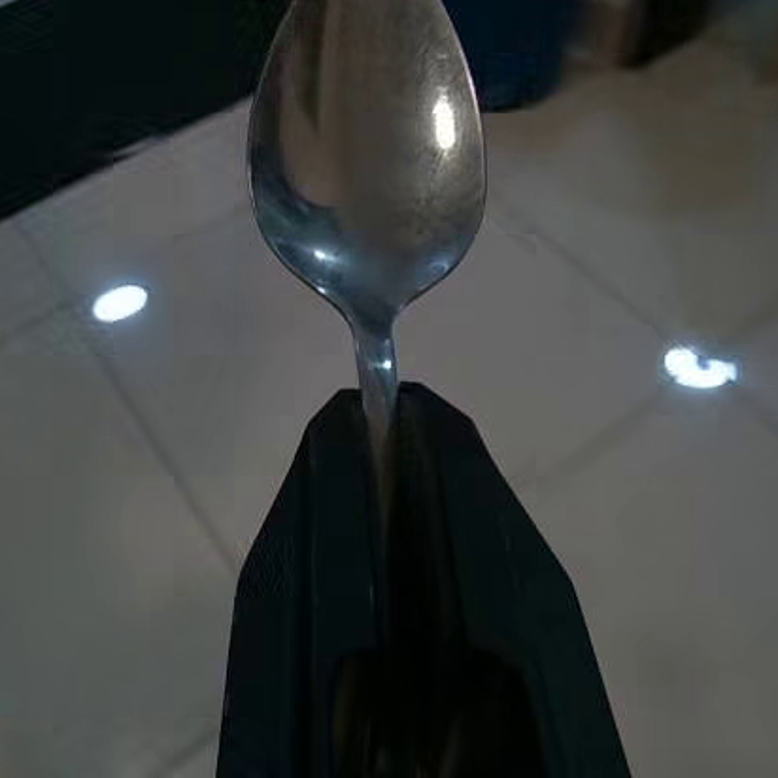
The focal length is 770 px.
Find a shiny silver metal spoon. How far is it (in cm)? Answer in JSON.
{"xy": [367, 178], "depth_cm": 11.9}
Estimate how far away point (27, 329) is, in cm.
101.1
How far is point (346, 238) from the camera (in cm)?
12.1
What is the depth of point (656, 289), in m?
0.95
